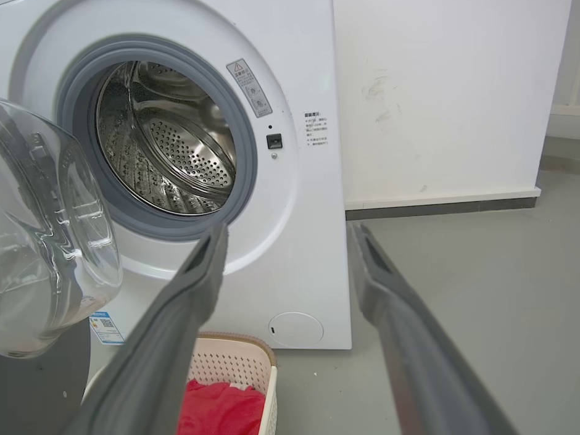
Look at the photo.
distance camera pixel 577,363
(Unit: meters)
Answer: It's about 0.581 meters away.
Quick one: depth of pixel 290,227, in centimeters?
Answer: Approximately 51.1 centimeters.
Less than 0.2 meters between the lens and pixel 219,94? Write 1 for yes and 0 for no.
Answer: 0
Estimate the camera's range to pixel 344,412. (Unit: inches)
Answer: Roughly 22.5 inches from the viewpoint.
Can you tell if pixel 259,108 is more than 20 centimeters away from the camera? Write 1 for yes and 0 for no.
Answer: 1
